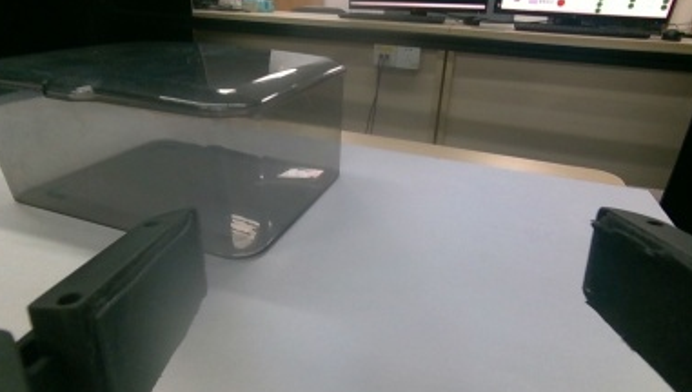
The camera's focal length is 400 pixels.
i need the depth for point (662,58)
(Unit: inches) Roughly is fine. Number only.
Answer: 36
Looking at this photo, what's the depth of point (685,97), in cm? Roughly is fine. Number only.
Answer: 119
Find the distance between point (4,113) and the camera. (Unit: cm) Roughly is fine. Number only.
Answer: 27
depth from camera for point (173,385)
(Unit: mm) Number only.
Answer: 176
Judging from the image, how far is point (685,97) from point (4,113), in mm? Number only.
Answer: 1610
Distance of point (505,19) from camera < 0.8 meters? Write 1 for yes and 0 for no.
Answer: 0
